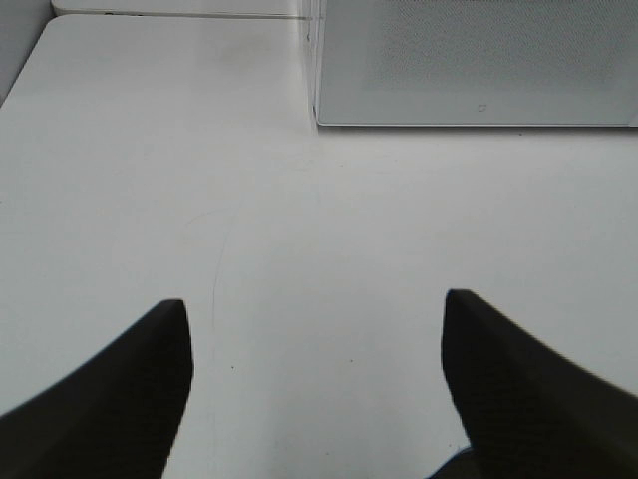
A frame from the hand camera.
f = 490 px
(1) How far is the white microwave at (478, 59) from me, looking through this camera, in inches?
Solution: 18.5 in
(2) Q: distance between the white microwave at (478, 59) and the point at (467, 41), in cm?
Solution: 2.5 cm
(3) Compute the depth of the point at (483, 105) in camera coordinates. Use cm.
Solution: 51.4 cm
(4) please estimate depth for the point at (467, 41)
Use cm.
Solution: 45.4 cm
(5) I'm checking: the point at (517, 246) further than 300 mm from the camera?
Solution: yes
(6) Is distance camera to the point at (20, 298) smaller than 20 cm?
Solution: no
